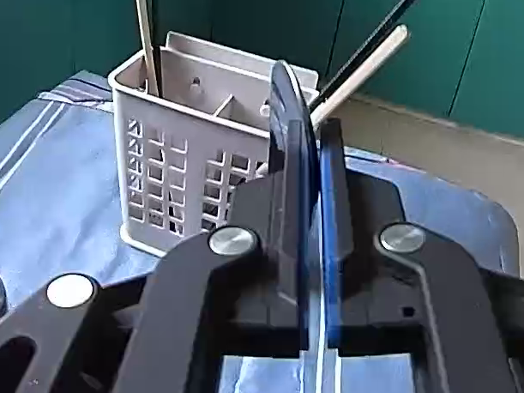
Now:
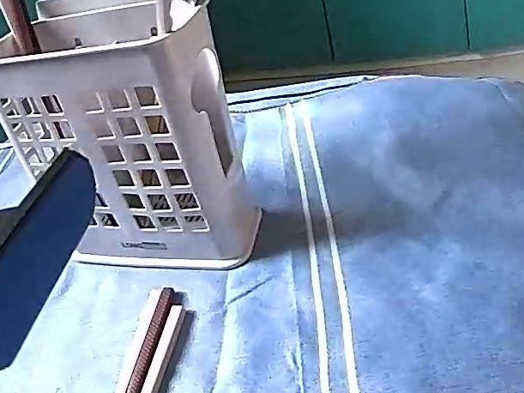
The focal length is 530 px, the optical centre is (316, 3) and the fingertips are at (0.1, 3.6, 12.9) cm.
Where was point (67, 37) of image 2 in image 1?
[188, 73]
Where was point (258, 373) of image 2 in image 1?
[271, 380]
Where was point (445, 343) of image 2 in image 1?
out of view
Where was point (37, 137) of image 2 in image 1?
[152, 158]
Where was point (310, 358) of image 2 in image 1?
[310, 378]
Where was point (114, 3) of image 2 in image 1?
[236, 64]
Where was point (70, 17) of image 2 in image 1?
[196, 60]
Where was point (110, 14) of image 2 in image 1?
[231, 73]
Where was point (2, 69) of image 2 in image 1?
[140, 100]
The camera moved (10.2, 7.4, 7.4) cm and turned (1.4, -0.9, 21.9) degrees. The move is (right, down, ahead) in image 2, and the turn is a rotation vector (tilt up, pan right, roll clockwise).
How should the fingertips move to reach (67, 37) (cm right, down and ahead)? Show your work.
Same point in image 1: (188, 73)
Lens distortion: too large to triangulate
Depth by eye ≈ 32.6 cm
Right of the camera ≈ -16.6 cm
Down from the camera ≈ 2.3 cm
Offset = (right, down, depth) − fingertips = (-16.6, 2.3, 32.6) − (0.1, 3.6, 12.9) = (-16.7, -1.3, 19.7) cm
Would closing now pinch that exact spot? no
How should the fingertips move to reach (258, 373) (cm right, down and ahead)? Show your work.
Same point in image 1: (271, 380)
Lens distortion: too large to triangulate
Depth by eye ≈ 21.5 cm
Right of the camera ≈ -2.9 cm
Down from the camera ≈ 18.4 cm
Offset = (right, down, depth) − fingertips = (-2.9, 18.4, 21.5) − (0.1, 3.6, 12.9) = (-3.0, 14.8, 8.6) cm
Would closing now pinch that exact spot? no
